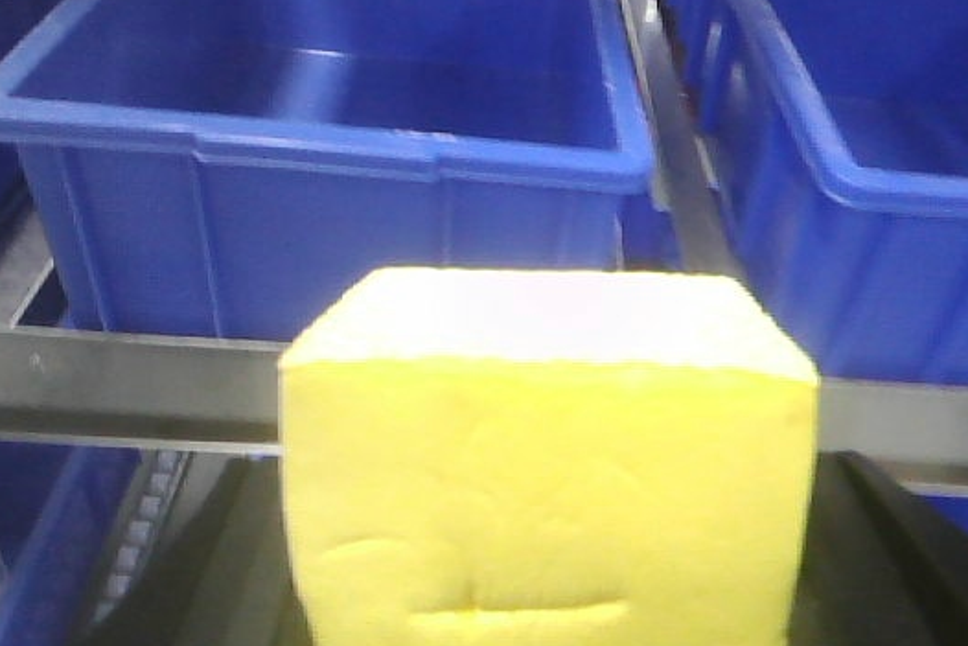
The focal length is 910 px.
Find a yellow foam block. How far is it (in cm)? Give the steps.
Position in the image: (547, 503)
Edges: (282, 504), (808, 504)
Size in pixels = 808 - 282 = 526 px
Physical size ≈ 4.9 cm
Distance from the camera = focal length · physical size / size in pixels = 910 · 4.9 / 526 = 8.5 cm
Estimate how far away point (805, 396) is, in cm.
8.3
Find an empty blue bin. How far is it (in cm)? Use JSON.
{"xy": [322, 96], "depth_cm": 81.7}
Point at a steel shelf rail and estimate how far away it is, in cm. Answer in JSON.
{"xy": [102, 385], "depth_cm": 59.8}
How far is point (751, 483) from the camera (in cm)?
8.4
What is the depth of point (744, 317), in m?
0.09
